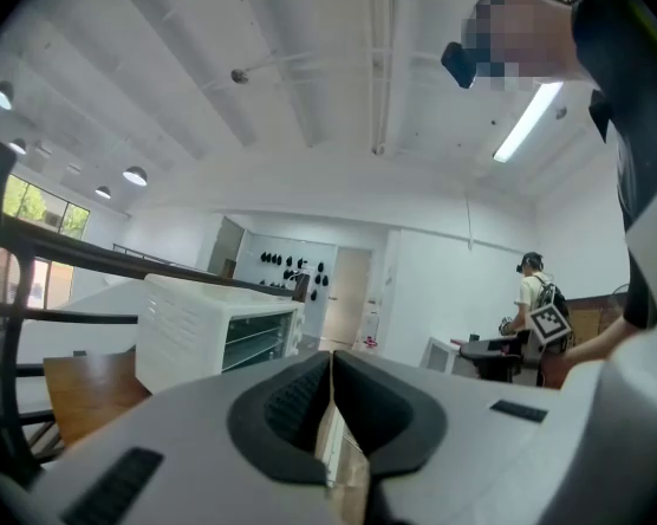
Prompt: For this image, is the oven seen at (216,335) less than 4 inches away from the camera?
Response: No.

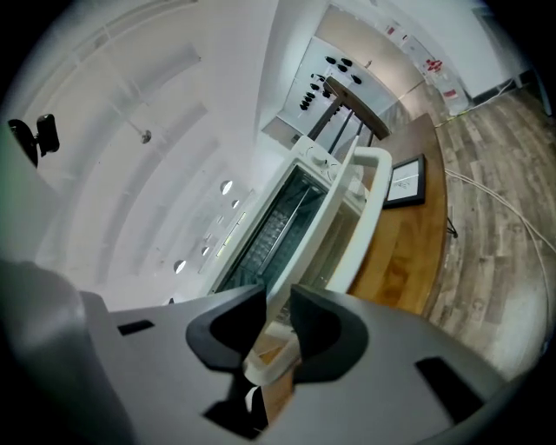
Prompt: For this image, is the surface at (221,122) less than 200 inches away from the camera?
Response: Yes.

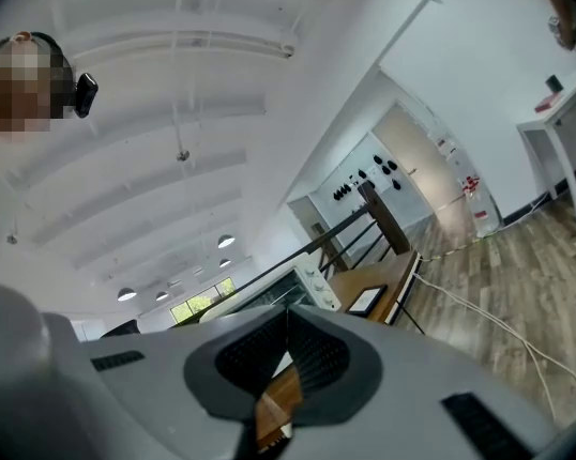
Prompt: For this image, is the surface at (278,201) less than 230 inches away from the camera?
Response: Yes.

